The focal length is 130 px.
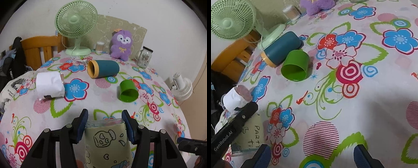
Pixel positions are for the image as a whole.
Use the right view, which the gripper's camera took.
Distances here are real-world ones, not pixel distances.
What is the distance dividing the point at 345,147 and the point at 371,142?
34mm

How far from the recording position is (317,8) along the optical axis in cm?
45.3

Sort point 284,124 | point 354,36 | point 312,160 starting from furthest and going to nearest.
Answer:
1. point 354,36
2. point 284,124
3. point 312,160

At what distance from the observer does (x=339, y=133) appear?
16.5 centimetres

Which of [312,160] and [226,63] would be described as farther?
[226,63]

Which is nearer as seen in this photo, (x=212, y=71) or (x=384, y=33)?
(x=384, y=33)

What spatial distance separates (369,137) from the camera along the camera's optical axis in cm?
14.2

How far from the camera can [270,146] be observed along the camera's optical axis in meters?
0.214

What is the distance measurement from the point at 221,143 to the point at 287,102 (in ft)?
0.513

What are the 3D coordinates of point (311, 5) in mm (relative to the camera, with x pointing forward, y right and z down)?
(445, -9, -310)

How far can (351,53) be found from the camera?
0.244 metres

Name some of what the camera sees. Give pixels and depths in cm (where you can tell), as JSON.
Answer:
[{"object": "green cup", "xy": [295, 65]}, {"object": "table", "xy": [387, 94], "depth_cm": 16.2}, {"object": "white-wrapped glass cup", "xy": [236, 97]}]

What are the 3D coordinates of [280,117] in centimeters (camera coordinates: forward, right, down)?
(24.3, -6.7, 6.4)

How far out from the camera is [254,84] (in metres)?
0.392

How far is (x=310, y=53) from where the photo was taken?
1.035ft

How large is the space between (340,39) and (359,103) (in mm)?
170

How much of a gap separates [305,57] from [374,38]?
148mm

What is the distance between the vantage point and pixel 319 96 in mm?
223
